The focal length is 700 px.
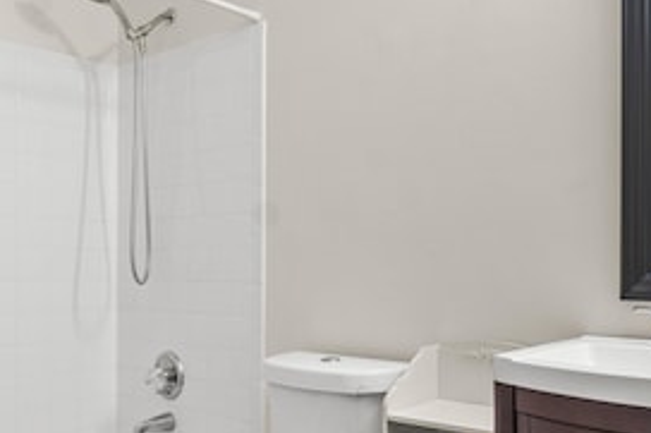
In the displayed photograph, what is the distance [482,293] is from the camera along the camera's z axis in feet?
5.43

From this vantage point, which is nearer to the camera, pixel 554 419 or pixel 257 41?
pixel 554 419

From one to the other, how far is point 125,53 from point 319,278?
129cm

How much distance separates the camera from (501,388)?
45.0 inches

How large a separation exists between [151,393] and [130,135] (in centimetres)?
94

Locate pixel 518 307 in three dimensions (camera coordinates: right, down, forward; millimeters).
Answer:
(454, 213, 1586)

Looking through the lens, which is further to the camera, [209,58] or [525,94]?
[209,58]

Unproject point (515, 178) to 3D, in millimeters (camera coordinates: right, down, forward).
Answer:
(450, -88, 1613)

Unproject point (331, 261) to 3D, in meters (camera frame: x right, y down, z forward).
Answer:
(0.03, 0.13, 2.01)

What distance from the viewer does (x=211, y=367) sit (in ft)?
7.67

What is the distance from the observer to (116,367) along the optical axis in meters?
2.69

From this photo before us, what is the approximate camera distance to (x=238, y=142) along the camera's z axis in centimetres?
230

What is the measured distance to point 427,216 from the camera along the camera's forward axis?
1.78m

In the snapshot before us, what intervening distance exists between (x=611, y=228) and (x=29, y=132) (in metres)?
1.96

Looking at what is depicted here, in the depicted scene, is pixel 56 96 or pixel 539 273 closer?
pixel 539 273

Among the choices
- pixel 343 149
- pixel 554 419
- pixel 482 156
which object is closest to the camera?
pixel 554 419

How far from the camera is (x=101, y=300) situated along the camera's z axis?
8.79ft

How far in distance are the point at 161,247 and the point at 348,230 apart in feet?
2.83

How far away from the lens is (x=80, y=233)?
8.70ft

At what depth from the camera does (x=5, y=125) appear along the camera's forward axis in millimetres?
2495

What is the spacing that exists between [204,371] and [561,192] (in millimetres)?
1366

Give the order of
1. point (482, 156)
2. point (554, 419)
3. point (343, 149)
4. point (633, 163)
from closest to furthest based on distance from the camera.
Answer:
point (554, 419), point (633, 163), point (482, 156), point (343, 149)

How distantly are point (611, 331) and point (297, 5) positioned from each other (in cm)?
132
